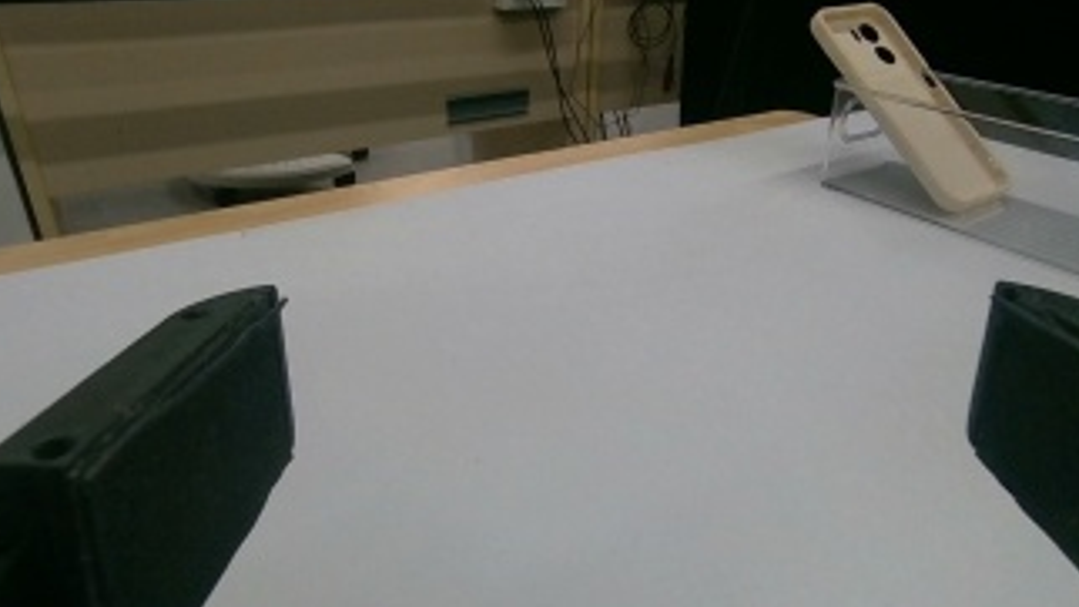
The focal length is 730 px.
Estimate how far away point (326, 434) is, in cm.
26.2
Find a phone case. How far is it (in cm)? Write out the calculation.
Position in the image: (859, 31)
Edge pixels: (840, 8), (982, 203)
Size in the image = sqrt((982 - 840)^2 + (203 - 8)^2) = 241 px
Actual size: about 17.3 cm
Depth = focal length * actual size / size in the image = 730 * 17.3 / 241 = 52.4 cm
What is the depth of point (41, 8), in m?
1.16
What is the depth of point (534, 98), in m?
1.72
